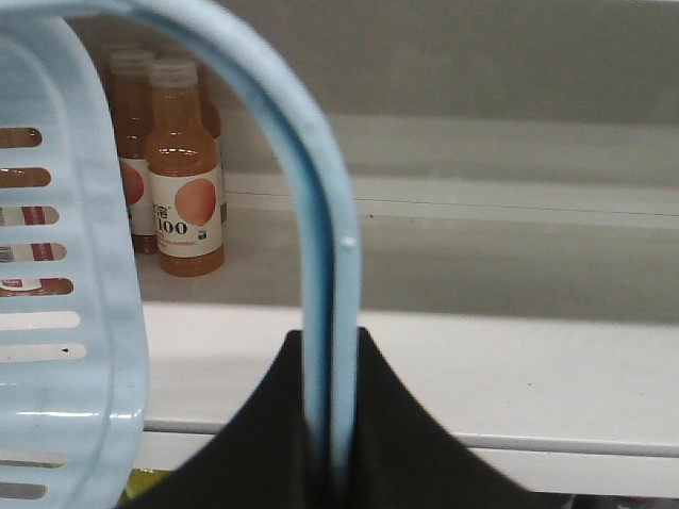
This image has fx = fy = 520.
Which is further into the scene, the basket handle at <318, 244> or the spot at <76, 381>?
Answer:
The spot at <76, 381>
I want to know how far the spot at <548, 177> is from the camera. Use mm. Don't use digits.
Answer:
Six hundred thirty-nine millimetres
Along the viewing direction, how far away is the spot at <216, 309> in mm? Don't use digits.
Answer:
Four hundred seventy-six millimetres
